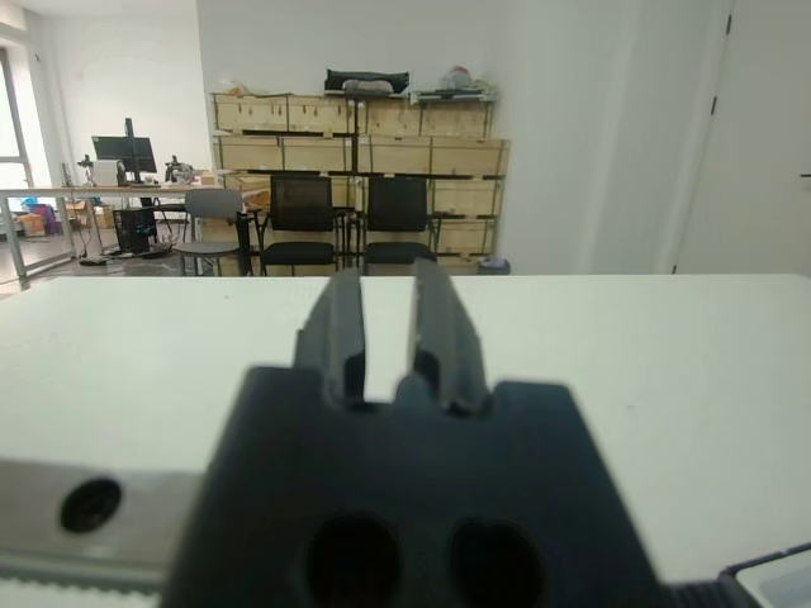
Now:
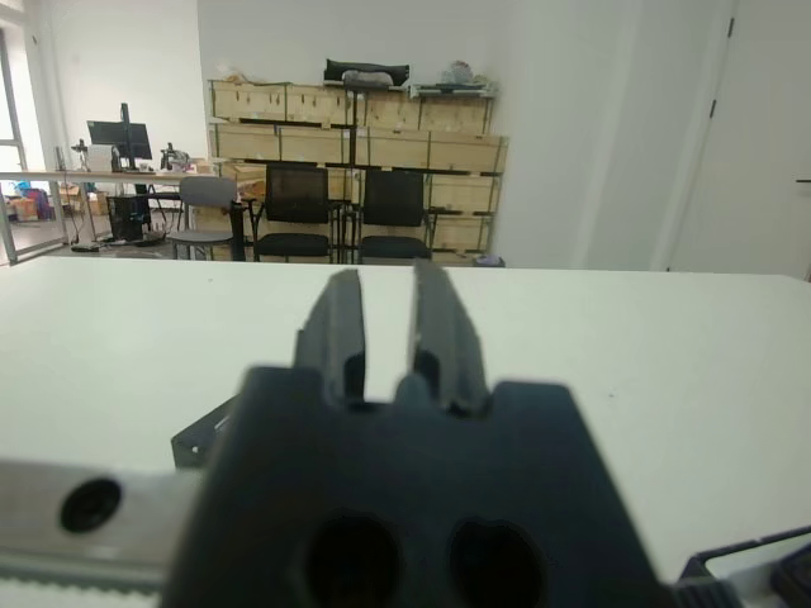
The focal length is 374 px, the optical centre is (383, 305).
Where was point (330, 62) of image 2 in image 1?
[330, 72]
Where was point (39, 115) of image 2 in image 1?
[45, 132]
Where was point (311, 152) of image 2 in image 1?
[313, 161]
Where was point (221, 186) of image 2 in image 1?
[226, 198]
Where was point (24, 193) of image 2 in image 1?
[31, 208]
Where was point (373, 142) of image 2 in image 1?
[375, 149]
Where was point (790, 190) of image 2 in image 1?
[791, 187]
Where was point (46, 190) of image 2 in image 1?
[52, 206]
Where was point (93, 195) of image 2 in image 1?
[99, 209]
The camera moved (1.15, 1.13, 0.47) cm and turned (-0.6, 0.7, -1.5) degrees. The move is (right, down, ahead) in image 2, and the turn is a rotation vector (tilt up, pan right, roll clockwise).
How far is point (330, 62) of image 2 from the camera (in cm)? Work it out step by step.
In image 1: (330, 72)
Lens distortion: small
Corrected for the turn = (330, 72) rotated by (0.6, -0.7, 1.5) degrees = (331, 65)
Parallax in y = 65 − 62 = 3 px, too small to triangulate
Estimated depth ≈ 269.5 cm
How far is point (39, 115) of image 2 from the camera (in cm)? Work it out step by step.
In image 1: (45, 132)
Lens distortion: too large to triangulate
Estimated depth ≈ 373.6 cm
